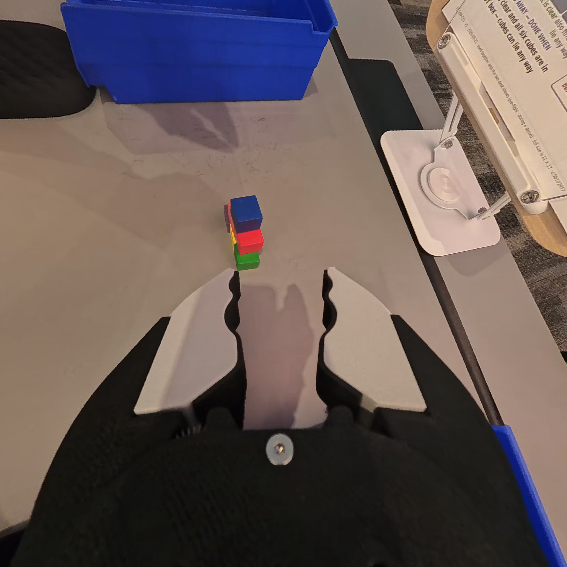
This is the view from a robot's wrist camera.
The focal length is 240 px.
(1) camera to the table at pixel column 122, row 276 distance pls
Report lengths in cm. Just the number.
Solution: 25.6
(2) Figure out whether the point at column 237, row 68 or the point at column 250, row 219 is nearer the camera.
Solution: point at column 250, row 219
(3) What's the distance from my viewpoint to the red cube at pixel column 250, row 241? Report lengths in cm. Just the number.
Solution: 24.5
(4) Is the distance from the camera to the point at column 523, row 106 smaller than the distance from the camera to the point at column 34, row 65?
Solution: yep
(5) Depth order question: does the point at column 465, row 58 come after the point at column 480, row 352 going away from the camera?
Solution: nope
